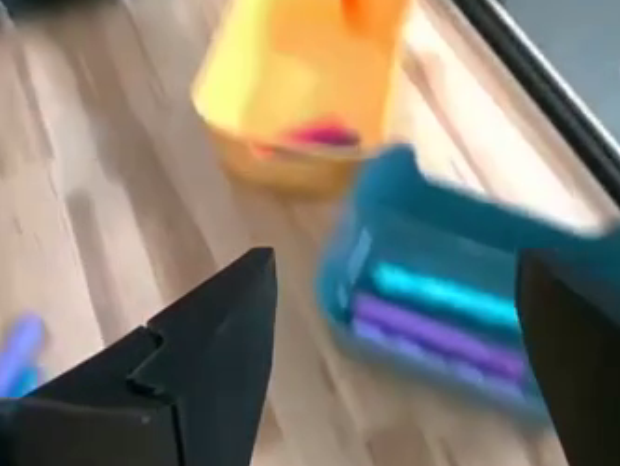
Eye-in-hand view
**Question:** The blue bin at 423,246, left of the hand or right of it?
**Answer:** right

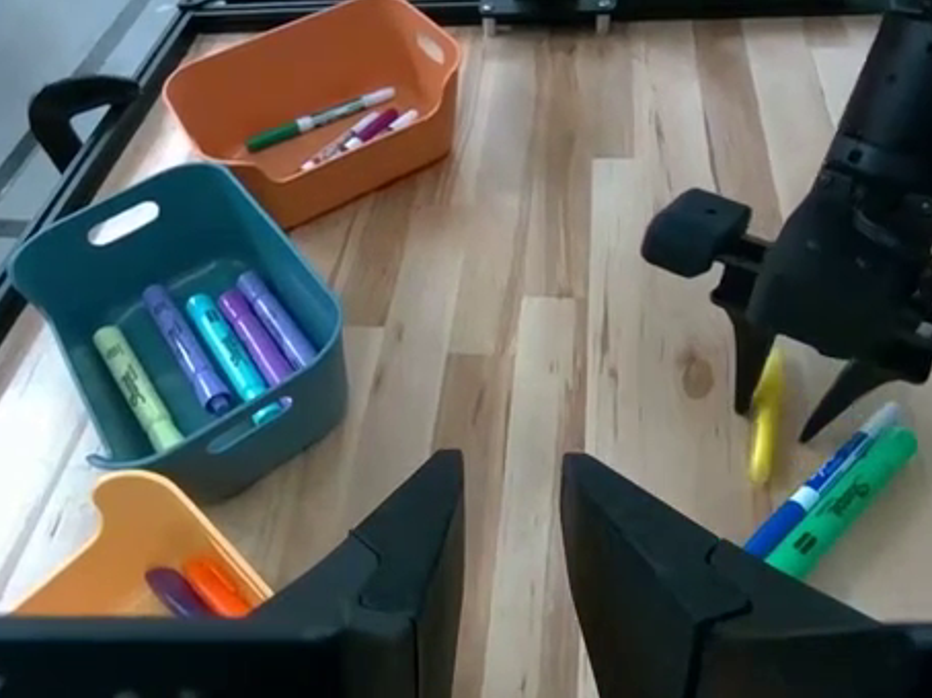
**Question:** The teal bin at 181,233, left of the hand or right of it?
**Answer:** left

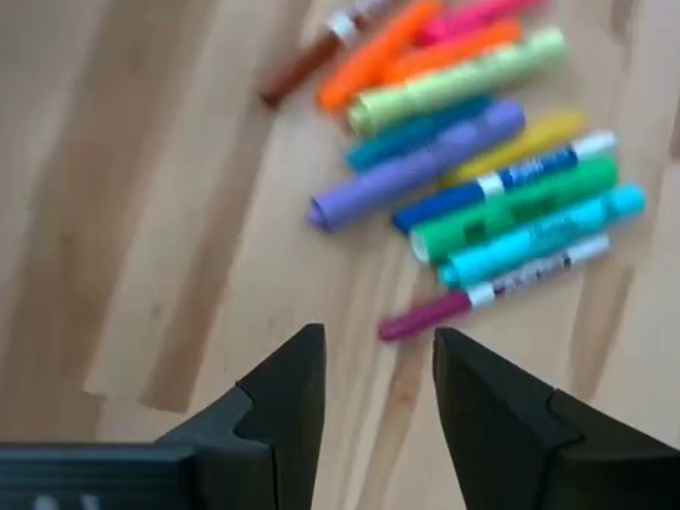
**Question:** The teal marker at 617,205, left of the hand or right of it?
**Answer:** right

